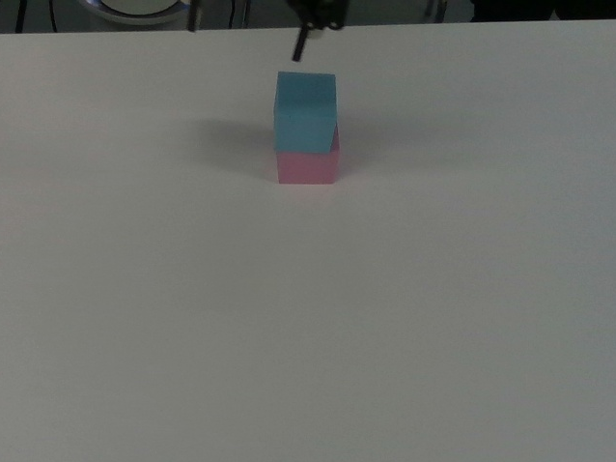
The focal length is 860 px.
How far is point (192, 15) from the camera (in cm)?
71.6
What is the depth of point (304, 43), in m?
0.711
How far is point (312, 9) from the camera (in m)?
0.679
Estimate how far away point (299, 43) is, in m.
0.707
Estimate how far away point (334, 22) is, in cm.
67.9
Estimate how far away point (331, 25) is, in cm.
68.2
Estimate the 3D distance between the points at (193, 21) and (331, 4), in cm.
12.1
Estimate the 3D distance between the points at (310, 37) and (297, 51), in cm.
1.6
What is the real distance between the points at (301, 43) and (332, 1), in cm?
5.0
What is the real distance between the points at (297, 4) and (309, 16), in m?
0.017
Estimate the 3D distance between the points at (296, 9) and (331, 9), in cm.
2.8
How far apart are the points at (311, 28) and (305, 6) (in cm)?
2.1
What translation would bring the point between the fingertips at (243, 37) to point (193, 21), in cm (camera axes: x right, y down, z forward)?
-4.2, -0.9, -1.1
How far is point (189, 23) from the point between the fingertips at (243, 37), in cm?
4.8
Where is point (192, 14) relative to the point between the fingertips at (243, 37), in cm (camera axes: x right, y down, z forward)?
-4.3, -1.2, -1.8
